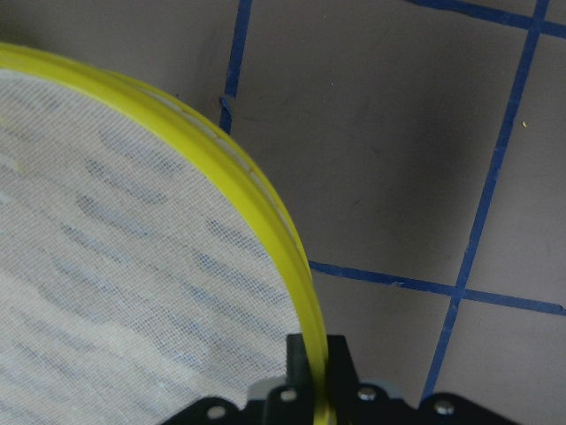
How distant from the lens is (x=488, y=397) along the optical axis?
0.41 m

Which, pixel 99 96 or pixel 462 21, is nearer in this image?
pixel 99 96

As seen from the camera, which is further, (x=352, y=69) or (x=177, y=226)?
(x=352, y=69)

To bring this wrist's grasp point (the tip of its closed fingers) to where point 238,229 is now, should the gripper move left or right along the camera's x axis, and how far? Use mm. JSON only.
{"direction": "left", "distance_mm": 29}

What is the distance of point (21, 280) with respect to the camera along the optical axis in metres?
0.17

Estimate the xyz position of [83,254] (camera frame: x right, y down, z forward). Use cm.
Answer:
(-8.0, 1.7, 16.2)

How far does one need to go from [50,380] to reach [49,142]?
104 mm

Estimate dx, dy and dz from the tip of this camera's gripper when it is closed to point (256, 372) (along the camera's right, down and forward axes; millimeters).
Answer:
(-23, 8, 9)

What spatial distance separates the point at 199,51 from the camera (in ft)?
1.09

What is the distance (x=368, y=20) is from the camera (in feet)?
1.08

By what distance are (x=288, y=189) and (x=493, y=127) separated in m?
0.18

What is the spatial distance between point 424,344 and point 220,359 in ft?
0.93

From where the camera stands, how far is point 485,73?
1.114ft

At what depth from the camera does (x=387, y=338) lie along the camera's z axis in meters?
0.39

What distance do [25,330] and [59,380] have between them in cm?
2.6

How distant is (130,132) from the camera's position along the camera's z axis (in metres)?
0.14

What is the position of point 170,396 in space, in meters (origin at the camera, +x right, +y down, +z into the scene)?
(-0.049, 0.078, 0.174)

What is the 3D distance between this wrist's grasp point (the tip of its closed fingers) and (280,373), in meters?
0.02

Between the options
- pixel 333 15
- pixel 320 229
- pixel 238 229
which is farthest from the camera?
pixel 320 229

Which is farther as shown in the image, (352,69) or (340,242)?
(340,242)

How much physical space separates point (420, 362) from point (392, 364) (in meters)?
0.03

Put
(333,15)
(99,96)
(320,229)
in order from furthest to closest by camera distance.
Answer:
1. (320,229)
2. (333,15)
3. (99,96)

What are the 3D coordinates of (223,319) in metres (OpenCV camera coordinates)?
(-0.025, 0.043, 0.165)

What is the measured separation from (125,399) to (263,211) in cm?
11.4

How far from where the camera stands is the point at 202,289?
163 millimetres

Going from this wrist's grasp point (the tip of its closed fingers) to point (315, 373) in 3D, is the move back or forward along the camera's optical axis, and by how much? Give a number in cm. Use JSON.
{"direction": "back", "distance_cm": 2.6}

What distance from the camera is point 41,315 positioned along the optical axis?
17.0 centimetres
